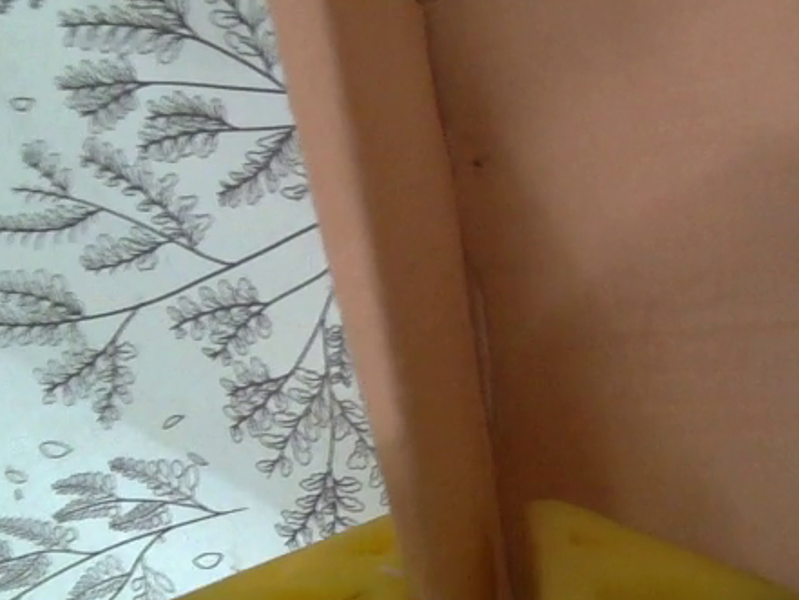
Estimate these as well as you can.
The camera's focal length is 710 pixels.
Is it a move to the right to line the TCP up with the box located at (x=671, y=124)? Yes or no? Yes.
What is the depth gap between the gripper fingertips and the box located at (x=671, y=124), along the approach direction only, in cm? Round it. 2
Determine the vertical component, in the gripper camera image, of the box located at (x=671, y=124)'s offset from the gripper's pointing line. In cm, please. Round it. up by 5
